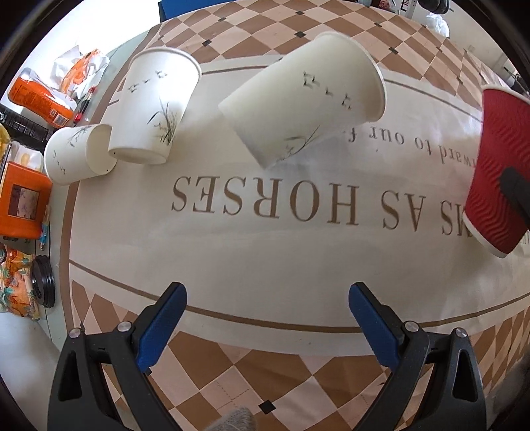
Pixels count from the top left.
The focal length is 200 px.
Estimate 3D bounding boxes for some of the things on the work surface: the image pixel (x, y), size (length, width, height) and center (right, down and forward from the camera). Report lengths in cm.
1. white paper cup: [330, 83], [9.3, 5.5, 6.8], [2.4, -6.9, 11.7] cm

